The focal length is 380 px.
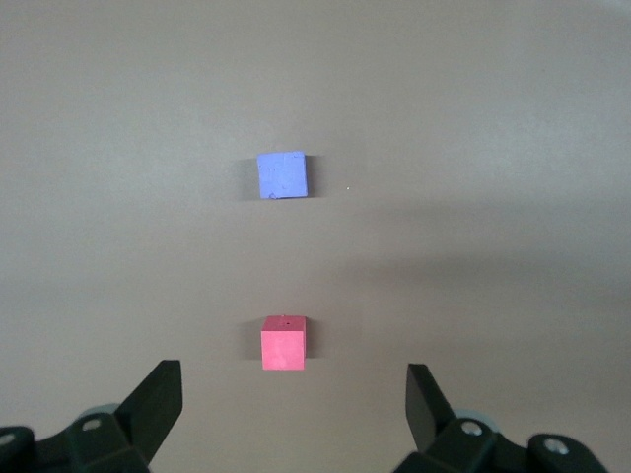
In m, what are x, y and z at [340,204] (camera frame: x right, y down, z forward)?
(0.033, -0.054, 0.566)

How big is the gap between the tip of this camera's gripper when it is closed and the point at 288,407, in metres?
0.498

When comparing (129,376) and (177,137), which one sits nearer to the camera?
(177,137)

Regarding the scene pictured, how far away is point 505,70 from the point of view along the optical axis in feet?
1.763

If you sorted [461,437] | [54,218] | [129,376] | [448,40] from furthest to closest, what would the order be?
[129,376] > [54,218] > [448,40] > [461,437]

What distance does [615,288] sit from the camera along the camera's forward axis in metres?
0.584

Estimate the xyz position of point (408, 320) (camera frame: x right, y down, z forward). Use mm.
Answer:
(140, 124, 592)

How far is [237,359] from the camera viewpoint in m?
0.603

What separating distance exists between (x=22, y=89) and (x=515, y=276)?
2.543 ft

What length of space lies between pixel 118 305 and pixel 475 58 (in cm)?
64.5

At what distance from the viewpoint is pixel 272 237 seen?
57.4cm

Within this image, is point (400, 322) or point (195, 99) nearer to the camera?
point (195, 99)

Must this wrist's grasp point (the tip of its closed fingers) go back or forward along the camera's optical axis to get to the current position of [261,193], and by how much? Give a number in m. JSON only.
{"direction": "forward", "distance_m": 0.343}

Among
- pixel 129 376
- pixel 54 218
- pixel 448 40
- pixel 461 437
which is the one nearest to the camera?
pixel 461 437

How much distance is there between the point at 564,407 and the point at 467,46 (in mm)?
580

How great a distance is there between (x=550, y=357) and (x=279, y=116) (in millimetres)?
560

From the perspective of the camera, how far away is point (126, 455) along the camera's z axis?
0.086m

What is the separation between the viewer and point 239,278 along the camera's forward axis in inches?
22.95

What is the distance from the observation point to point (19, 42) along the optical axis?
0.534 metres

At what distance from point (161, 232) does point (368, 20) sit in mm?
427

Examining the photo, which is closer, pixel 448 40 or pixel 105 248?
pixel 448 40

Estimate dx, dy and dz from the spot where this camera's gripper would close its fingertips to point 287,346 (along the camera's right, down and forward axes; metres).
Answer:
(-0.034, 0.088, 0.378)

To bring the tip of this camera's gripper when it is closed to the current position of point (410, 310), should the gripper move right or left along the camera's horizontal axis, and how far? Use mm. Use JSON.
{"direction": "right", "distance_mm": 152}

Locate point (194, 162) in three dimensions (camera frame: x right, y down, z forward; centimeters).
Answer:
(-18.1, -11.5, 55.8)

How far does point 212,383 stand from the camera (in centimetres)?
61.0

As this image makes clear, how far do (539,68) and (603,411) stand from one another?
1.794ft

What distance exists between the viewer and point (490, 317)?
0.591 m
